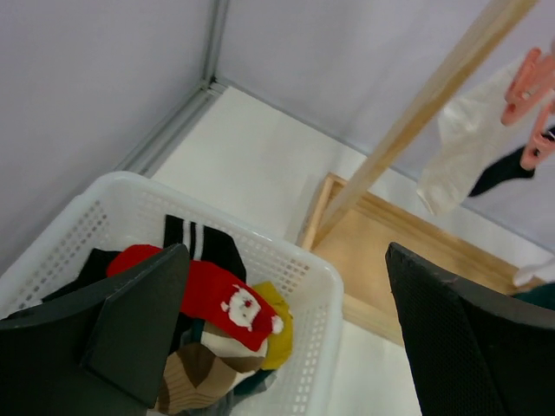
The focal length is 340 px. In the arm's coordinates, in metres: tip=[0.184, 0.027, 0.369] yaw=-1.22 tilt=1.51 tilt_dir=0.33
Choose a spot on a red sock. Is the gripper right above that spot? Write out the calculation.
Red sock: at (217, 298)
Where the gripper would land: (197, 373)
Gap right in the picture ≈ 0.008 m
Gap up in the picture ≈ 0.077 m
Picture right, in the arm's axes = (cos(yaw), sin(yaw)) = (cos(-1.22), sin(-1.22)) = (0.344, -0.939)
Picture up, in the arm's axes = (-sin(yaw), cos(yaw)) = (0.939, 0.344)
Move = gap right * picture right + gap up * picture up = 0.008 * (0.344, -0.939) + 0.077 * (0.939, 0.344) = (0.075, 0.019) m
Goal = tip + move = (0.184, 0.027) + (0.075, 0.019) = (0.259, 0.046) m
Distance to move = sqrt(0.075^2 + 0.019^2) = 0.077 m
Lined up (within 0.02 m)? 0.077 >= 0.02, so no
